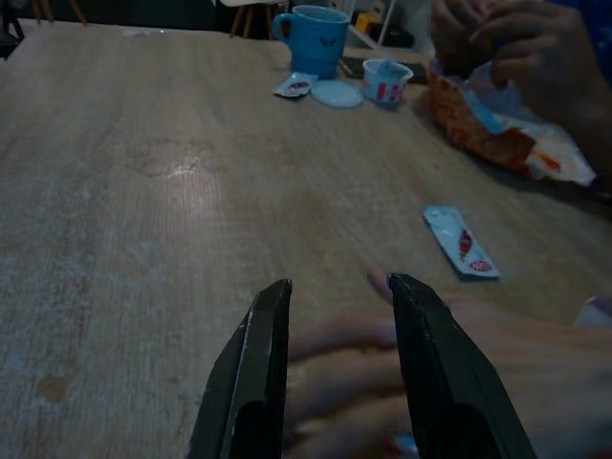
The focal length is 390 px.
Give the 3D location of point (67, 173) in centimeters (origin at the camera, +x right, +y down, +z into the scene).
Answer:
(-20.2, -4.6, 32.6)

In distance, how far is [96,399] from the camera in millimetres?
197

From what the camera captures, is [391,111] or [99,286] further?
[391,111]

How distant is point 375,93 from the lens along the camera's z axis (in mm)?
537

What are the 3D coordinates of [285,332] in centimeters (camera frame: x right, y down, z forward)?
(-0.5, 2.5, 9.2)

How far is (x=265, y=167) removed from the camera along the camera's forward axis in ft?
1.246

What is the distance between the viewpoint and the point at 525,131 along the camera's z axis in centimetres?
41.2

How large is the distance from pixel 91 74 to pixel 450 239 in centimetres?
46.9

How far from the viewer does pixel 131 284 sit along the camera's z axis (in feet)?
0.825

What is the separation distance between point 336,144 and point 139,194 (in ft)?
0.719

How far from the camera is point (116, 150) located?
362mm

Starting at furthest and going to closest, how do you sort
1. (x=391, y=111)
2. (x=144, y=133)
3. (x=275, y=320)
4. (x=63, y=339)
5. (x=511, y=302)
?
(x=391, y=111)
(x=144, y=133)
(x=511, y=302)
(x=63, y=339)
(x=275, y=320)

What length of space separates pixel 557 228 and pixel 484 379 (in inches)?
15.22

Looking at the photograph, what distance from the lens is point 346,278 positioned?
288 millimetres

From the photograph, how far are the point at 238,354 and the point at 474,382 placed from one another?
0.147 ft

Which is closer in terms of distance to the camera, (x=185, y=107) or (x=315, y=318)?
(x=315, y=318)

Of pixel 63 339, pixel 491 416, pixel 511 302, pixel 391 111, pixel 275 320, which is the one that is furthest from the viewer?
pixel 391 111

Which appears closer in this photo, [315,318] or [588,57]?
[315,318]

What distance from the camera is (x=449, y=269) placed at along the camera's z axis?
1.027 ft

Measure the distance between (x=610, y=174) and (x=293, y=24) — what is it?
16.86 inches

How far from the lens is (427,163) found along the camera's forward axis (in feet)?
1.445

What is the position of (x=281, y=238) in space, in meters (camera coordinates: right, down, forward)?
(-0.020, 0.009, 0.307)
